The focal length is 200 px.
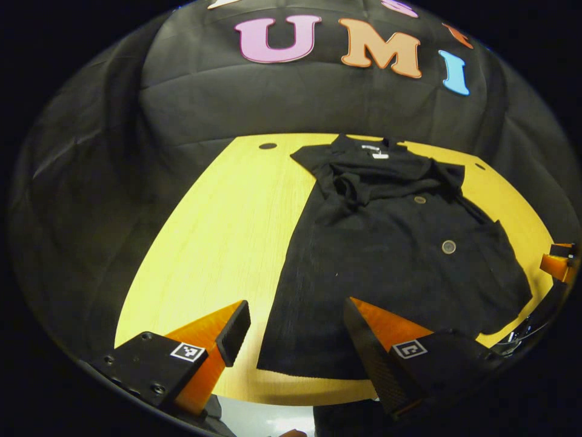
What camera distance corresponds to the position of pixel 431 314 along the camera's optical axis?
139 mm

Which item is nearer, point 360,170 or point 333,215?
point 333,215

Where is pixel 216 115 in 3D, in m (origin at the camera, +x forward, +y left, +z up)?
(0.577, 0.278, 0.434)

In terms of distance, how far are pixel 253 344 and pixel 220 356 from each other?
0.307 feet

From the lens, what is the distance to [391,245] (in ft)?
0.72

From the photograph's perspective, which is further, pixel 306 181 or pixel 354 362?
pixel 306 181

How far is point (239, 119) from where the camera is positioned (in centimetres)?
60.0

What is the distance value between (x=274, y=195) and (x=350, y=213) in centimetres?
12.8

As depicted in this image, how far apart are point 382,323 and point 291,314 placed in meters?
0.10

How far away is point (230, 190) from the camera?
0.34m

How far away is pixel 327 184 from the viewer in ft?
0.98

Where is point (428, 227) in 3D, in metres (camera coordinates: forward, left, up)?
(0.231, -0.203, -0.014)

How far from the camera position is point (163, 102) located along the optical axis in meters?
0.50

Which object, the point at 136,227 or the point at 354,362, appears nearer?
the point at 354,362

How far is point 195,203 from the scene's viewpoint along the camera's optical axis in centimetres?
31.3

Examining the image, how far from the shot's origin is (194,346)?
0.214 ft

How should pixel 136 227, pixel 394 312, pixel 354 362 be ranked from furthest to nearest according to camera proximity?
1. pixel 136 227
2. pixel 394 312
3. pixel 354 362

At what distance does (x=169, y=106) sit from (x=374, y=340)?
0.90 metres

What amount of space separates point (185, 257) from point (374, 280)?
23.6 centimetres

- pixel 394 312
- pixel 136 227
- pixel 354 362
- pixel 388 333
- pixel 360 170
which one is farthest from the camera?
pixel 136 227

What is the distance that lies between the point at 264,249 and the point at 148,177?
0.68m

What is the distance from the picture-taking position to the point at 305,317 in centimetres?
16.2

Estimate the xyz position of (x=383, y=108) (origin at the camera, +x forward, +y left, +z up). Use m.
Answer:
(0.550, -0.344, 0.472)
